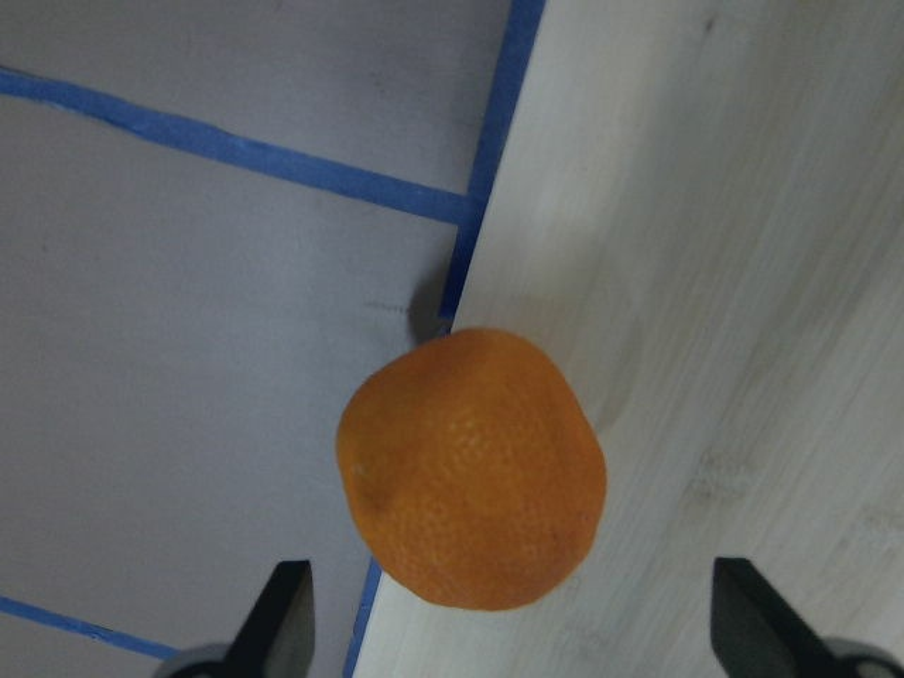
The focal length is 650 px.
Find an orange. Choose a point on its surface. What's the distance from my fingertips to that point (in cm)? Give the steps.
Where the fingertips would meet: at (506, 576), depth ≈ 16.0 cm
Orange: at (472, 465), depth ≈ 15.4 cm
Ahead = object depth − fingertip depth = 15.4 − 16.0 = -0.6 cm
Right of the fingertips ≈ -0.9 cm
Down from the fingertips ≈ -2.8 cm
Straight-line distance = √(ahead² + right² + down²) = √((-0.6)² + (-0.9)² + (-2.8)²) = 3.0 cm
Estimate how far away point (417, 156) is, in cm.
20.0
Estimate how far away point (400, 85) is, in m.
0.193
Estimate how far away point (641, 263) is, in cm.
19.7
